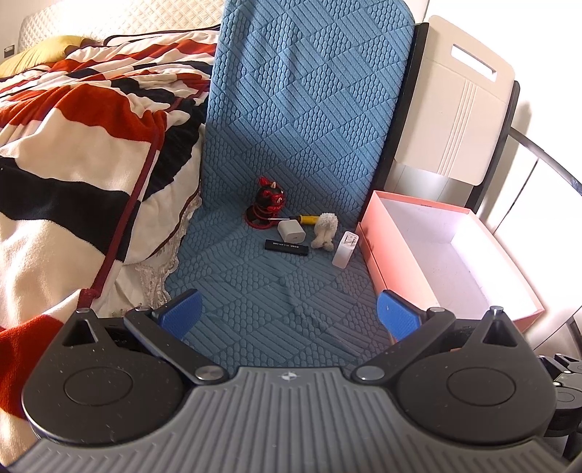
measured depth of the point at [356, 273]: 511mm
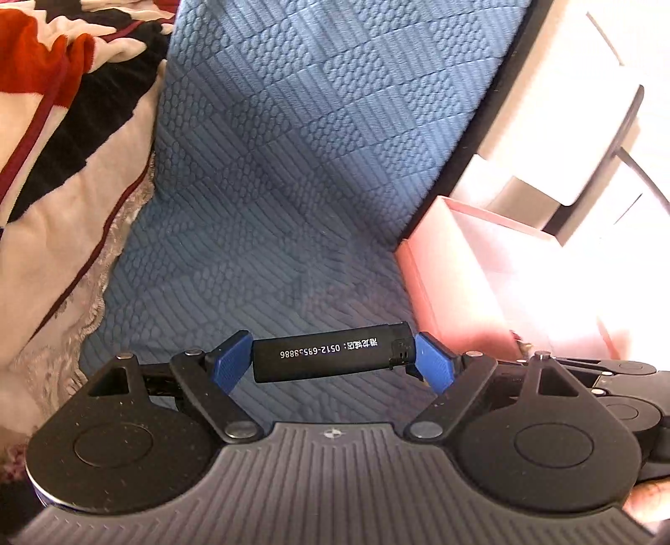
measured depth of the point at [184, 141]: 305mm
